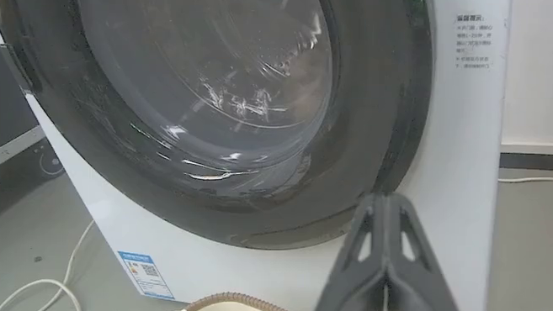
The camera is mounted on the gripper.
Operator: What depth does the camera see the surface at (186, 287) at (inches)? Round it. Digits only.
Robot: 29
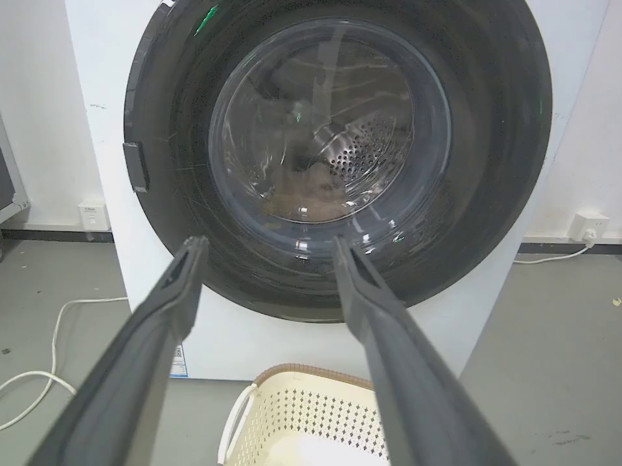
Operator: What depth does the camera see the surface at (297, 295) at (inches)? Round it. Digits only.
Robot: 19
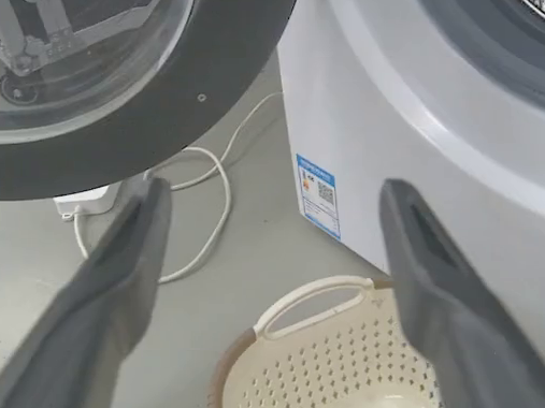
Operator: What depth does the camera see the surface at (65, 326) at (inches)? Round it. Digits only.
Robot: 3
